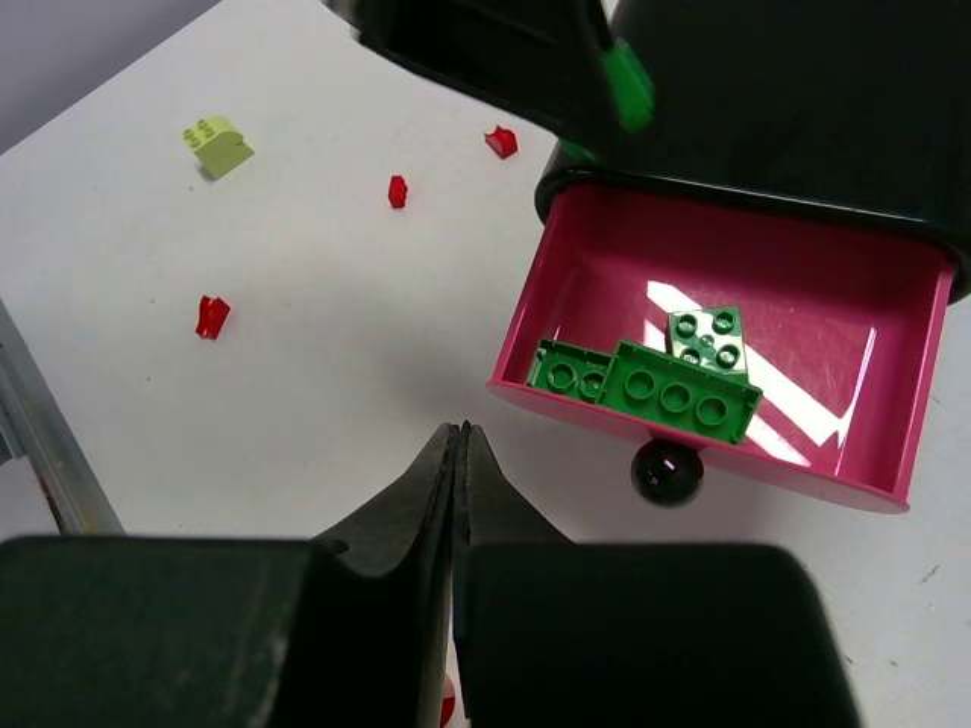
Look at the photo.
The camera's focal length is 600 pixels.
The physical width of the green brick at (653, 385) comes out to 28 mm.
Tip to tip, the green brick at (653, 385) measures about 62 mm.
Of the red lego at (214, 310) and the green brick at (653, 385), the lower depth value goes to the green brick.
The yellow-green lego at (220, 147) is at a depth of 568 mm.
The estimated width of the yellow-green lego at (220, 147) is 45 mm.
